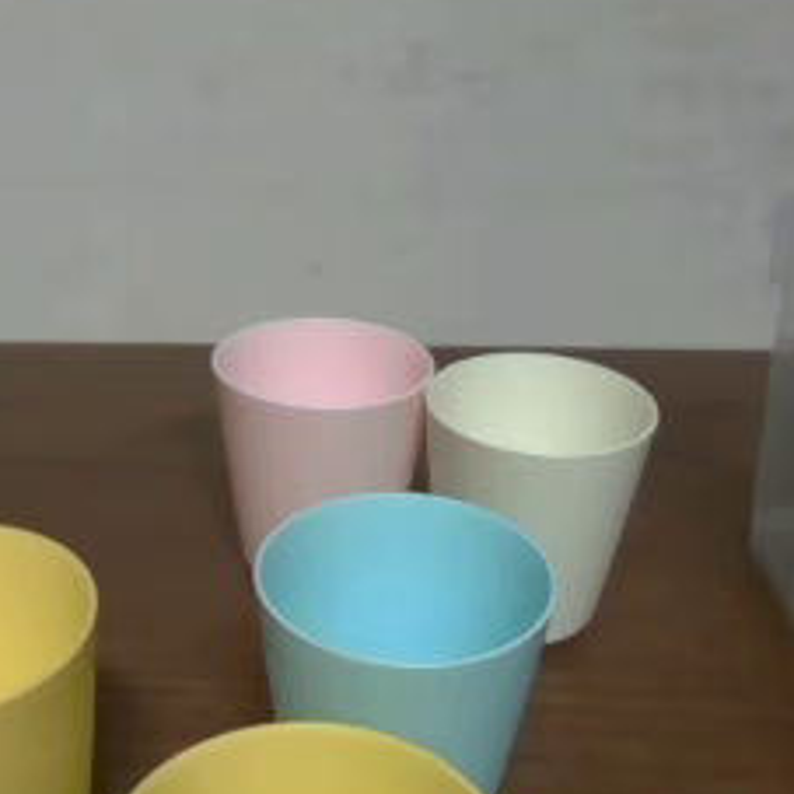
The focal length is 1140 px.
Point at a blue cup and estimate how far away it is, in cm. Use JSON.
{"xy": [403, 585], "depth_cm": 32.2}
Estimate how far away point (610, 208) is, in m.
0.571
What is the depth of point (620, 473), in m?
0.355
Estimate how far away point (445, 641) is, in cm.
32.5
